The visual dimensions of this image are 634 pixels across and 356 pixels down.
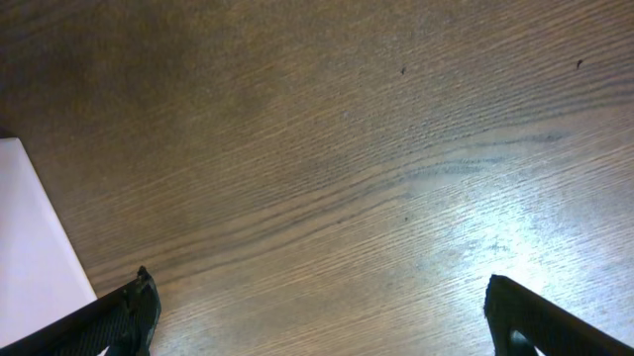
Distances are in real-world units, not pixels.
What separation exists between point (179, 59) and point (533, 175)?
223 millimetres

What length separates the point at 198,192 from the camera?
0.199m

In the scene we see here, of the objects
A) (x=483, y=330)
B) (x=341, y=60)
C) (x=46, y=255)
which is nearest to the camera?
(x=341, y=60)

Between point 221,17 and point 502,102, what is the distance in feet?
0.551

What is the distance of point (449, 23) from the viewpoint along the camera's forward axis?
0.177 meters

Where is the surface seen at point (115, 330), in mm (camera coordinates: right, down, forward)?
(-47, 37, 75)

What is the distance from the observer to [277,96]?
185 mm

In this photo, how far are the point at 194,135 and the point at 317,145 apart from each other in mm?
73

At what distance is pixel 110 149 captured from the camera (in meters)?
0.191

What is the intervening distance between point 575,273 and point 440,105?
152mm

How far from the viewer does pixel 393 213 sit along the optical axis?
0.204 m

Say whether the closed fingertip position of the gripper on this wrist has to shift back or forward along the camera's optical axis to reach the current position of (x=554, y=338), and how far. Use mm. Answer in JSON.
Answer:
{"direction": "back", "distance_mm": 27}

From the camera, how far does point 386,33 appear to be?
0.178 metres

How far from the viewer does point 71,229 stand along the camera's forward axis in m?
0.203

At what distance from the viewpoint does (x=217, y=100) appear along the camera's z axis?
18.5 cm

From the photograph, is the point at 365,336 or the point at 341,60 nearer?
the point at 341,60

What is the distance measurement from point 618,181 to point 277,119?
0.217 metres

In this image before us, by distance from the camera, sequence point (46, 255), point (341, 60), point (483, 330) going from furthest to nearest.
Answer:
point (483, 330), point (46, 255), point (341, 60)

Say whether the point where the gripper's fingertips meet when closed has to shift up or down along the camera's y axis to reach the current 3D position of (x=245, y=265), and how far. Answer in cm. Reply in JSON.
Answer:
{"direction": "down", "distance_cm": 2.4}

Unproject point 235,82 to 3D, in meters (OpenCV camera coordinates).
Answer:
(-0.045, -0.054, 0.183)

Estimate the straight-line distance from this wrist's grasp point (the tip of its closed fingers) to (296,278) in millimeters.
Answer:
124

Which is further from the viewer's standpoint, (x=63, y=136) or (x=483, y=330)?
(x=483, y=330)

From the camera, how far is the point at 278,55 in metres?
0.180

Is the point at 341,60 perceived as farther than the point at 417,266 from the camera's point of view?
No

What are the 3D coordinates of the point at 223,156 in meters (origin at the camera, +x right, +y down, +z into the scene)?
(-0.055, -0.012, 0.193)

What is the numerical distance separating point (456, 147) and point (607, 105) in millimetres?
92

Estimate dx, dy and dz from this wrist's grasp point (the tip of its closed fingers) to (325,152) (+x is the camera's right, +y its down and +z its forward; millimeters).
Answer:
(7, -49, 99)
